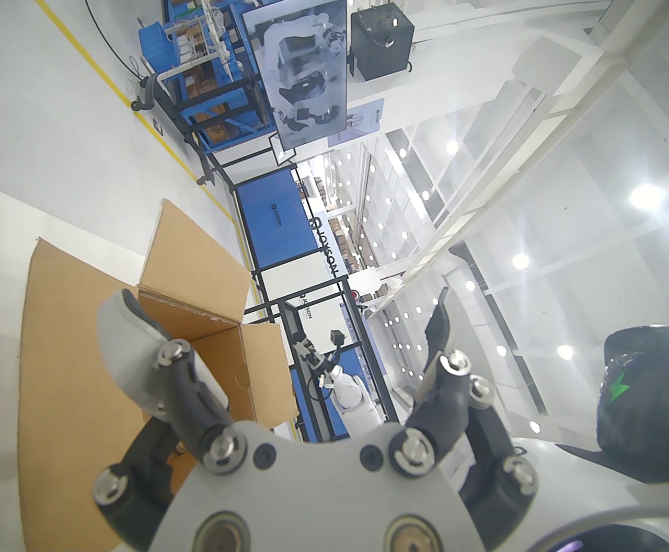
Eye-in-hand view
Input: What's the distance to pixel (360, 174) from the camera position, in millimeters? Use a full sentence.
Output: In this image, the depth of pixel (360, 174) is roughly 5404 mm.
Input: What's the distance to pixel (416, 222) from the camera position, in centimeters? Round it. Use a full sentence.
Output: The camera is separated from pixel (416, 222) by 568 cm.
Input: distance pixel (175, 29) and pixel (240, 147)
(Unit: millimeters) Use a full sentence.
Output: distance from pixel (175, 29) to pixel (240, 147) is roughly 1274 mm
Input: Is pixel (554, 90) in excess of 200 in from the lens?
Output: no
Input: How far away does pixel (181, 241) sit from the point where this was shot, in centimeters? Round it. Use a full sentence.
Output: Pixel (181, 241) appears at a camera distance of 34 cm.
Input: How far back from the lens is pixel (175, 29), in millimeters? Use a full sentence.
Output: The estimated depth of pixel (175, 29) from the camera is 2208 mm.
